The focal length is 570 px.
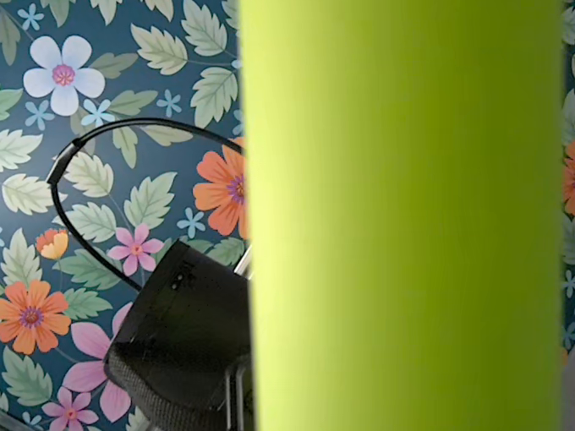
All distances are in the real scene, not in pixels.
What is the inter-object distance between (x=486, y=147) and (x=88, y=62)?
28.80 inches

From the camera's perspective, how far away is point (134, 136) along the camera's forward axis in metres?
0.74

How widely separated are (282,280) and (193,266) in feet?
0.69

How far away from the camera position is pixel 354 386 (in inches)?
2.19

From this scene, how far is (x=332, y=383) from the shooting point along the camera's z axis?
5.6 cm

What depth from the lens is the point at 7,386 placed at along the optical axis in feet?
2.70

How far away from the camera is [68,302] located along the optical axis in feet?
2.60

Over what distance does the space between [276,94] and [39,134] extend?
29.65 inches

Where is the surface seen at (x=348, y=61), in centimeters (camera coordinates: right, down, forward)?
(0.6, -1.3, 4.9)

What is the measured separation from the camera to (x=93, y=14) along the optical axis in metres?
0.70

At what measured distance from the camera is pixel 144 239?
76.9cm

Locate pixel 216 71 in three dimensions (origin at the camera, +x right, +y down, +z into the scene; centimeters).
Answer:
(-8.1, -16.8, 70.7)

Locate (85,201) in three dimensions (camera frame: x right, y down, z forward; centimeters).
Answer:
(-23.7, -2.3, 76.0)

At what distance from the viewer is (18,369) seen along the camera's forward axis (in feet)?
2.69

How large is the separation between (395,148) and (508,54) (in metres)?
0.01

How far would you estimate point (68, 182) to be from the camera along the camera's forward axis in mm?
756
